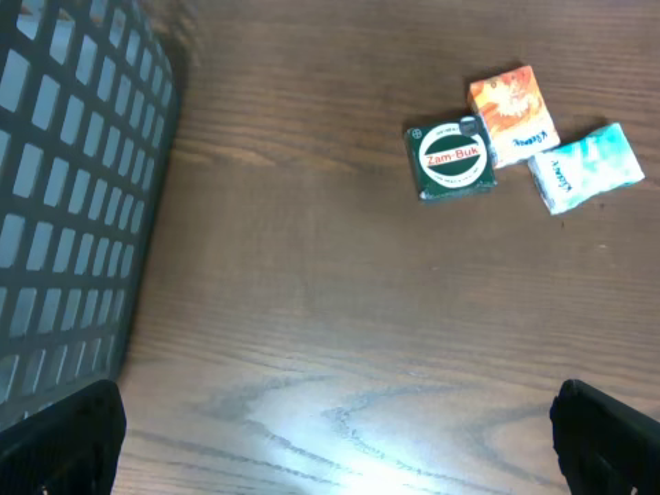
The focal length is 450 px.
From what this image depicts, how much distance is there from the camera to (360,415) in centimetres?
37.5

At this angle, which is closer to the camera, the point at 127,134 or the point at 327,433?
the point at 127,134

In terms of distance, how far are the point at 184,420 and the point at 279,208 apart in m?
0.202

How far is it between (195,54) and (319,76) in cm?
12.2

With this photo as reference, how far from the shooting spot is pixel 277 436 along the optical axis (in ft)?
1.239

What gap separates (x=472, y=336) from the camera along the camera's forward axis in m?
0.376

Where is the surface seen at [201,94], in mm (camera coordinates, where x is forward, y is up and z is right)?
(421, 145, -121)

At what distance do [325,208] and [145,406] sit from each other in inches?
9.23

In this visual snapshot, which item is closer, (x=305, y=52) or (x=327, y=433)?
(x=327, y=433)

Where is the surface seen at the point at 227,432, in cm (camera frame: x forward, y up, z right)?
(38.1, -15.8, -8.8)

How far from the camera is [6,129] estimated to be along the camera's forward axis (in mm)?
199

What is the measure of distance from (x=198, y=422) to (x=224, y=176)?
218 millimetres

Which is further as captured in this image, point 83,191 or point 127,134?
point 127,134

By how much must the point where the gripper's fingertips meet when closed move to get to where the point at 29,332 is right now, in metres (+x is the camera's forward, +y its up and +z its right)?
(0.147, -0.012, -0.163)

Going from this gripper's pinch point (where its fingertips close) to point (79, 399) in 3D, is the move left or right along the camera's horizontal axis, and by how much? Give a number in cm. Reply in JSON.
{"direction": "left", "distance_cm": 4.8}

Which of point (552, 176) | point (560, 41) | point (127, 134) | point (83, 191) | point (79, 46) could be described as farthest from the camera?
point (560, 41)

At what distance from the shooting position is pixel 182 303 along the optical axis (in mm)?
398

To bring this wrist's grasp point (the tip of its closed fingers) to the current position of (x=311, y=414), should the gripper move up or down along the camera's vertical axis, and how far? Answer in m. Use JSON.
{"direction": "down", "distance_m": 0.108}

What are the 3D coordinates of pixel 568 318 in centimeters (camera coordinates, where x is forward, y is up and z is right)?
(37.1, -5.9, 20.1)

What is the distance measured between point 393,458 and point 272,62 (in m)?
0.369

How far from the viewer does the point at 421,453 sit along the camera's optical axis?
36.8 cm

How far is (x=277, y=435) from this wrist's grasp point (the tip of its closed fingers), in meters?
0.312

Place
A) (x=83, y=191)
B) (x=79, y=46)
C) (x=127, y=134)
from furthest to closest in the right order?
1. (x=127, y=134)
2. (x=83, y=191)
3. (x=79, y=46)

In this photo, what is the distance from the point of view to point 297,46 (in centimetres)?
42.0

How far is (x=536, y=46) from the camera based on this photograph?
40.3 centimetres

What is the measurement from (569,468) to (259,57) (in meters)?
0.419

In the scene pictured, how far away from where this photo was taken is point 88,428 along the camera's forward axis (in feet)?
0.283
